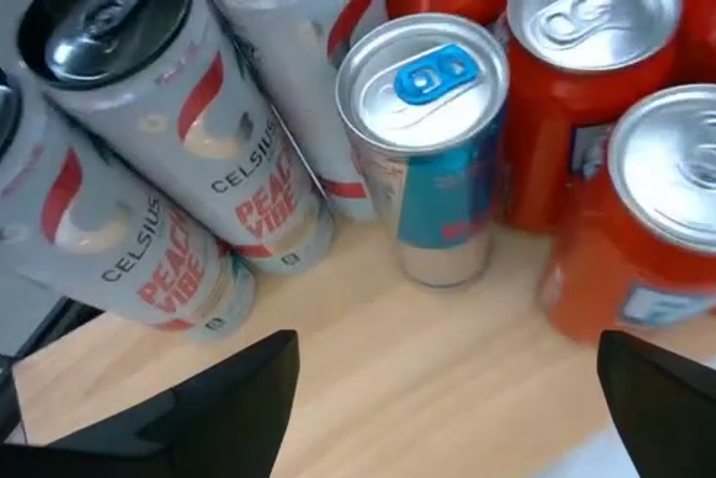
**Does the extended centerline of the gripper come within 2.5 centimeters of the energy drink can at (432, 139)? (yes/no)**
No

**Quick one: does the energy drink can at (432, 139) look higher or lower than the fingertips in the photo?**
Higher

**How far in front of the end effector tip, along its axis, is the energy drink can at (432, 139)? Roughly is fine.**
4 centimeters

